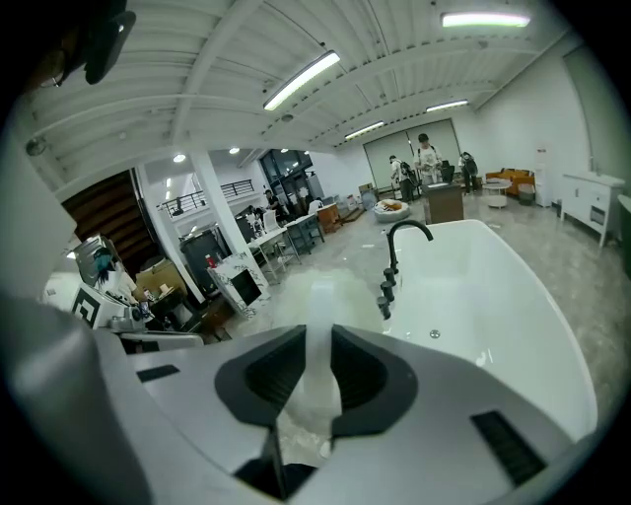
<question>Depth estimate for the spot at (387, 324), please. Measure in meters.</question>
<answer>Its depth is about 0.50 meters.</answer>
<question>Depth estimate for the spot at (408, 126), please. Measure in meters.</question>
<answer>Its depth is about 3.68 meters.</answer>
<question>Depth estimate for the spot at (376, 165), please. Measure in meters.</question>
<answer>Its depth is about 5.10 meters.</answer>
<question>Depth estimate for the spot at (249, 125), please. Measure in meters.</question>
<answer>Its depth is about 2.23 meters.</answer>
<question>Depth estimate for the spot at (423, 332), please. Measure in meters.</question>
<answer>Its depth is about 0.76 meters.</answer>
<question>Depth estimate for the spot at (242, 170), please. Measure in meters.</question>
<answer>Its depth is about 7.79 meters.</answer>
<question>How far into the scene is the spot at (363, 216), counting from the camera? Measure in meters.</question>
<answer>About 4.79 meters.</answer>
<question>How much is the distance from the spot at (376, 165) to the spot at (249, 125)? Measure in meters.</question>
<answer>Approximately 4.69 meters.</answer>
